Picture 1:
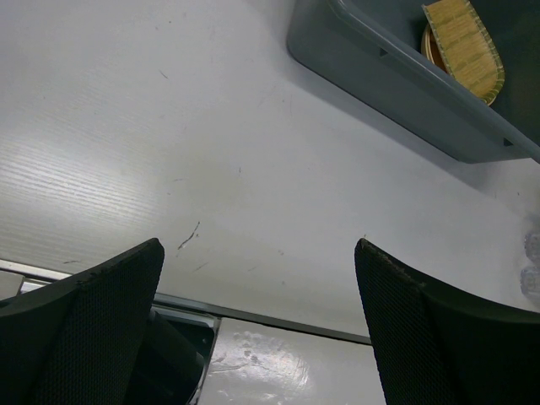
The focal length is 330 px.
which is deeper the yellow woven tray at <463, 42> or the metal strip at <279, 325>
yellow woven tray
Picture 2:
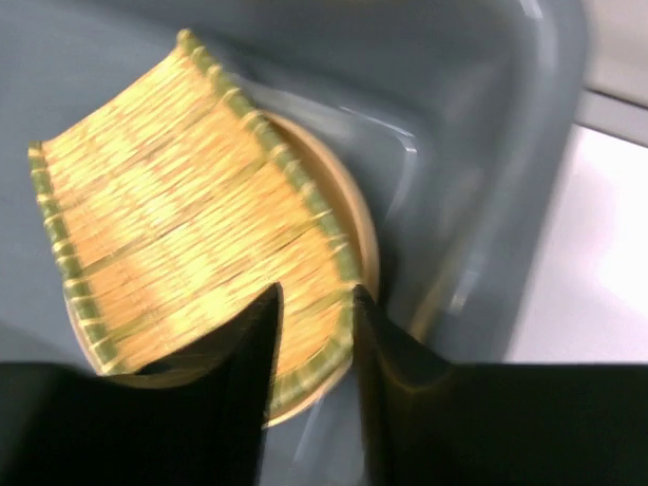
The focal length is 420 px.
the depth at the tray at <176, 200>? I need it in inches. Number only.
10.3
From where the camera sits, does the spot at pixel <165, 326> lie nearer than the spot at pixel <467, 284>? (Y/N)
N.
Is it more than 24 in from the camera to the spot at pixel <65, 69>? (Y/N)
N.
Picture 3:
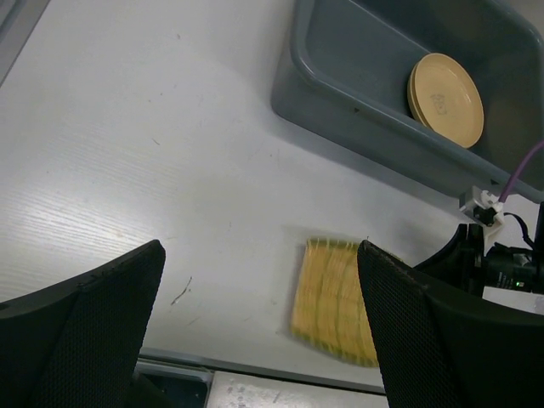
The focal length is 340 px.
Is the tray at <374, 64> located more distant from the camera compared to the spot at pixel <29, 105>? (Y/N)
Y.
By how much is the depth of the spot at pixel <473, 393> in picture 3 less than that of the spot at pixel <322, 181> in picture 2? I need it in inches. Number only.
6.8
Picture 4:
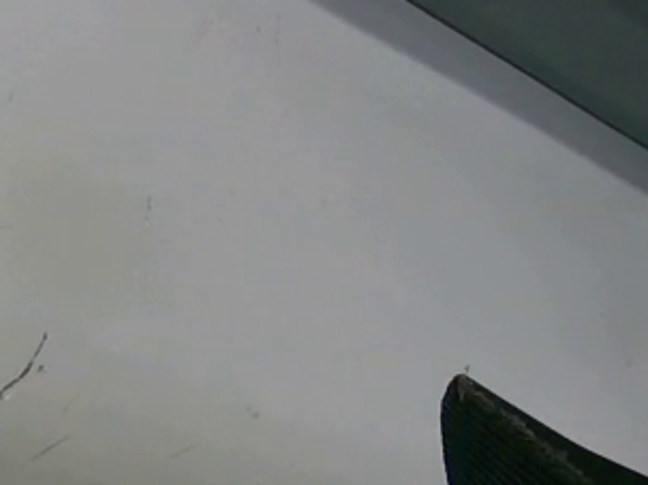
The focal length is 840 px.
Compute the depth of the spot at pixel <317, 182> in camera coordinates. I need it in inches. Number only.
18.9
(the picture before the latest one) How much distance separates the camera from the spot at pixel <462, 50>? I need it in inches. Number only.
27.4
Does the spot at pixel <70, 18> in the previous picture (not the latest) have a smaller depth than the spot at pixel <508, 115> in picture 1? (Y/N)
Y.
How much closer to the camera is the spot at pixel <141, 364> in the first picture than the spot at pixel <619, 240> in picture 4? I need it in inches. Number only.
15.7
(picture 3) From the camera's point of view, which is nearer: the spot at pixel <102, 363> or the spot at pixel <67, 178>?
spot at pixel <102, 363>
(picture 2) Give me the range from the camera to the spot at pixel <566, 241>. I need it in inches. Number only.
10.3
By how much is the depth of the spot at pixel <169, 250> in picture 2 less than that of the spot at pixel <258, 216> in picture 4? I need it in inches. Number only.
7.6
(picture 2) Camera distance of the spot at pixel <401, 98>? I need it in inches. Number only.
9.3
